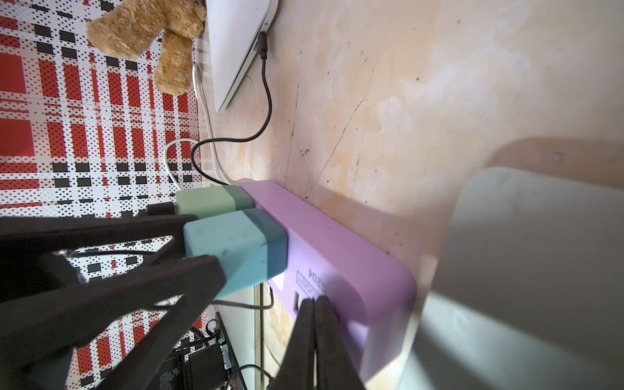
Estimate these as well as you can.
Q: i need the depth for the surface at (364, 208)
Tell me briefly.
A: The surface at (364, 208) sits 118 mm from the camera.
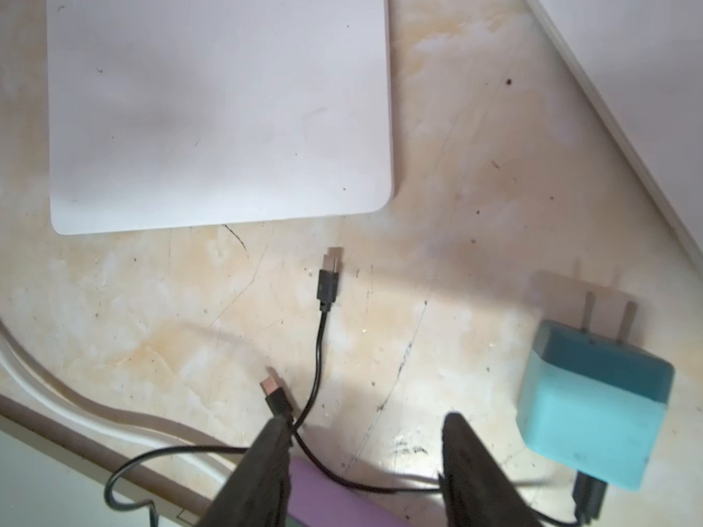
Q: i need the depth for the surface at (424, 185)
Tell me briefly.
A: The surface at (424, 185) sits 166 mm from the camera.
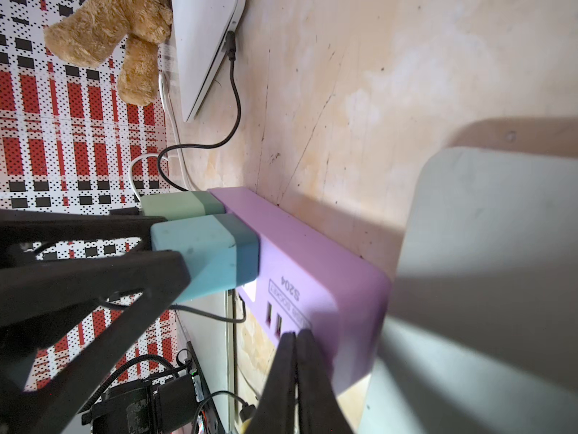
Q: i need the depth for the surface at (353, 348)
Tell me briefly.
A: The surface at (353, 348) sits 91 mm from the camera.
